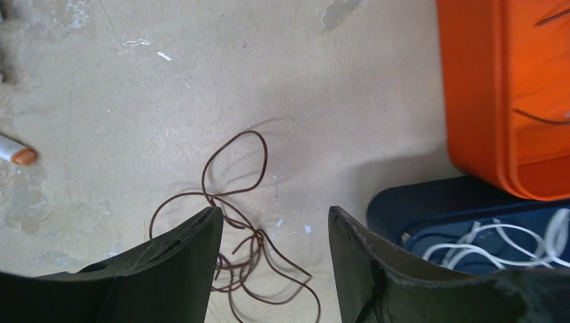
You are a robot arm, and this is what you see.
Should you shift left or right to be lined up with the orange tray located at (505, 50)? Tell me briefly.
Right!
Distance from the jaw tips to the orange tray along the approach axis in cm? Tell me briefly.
It's 5.2 cm.
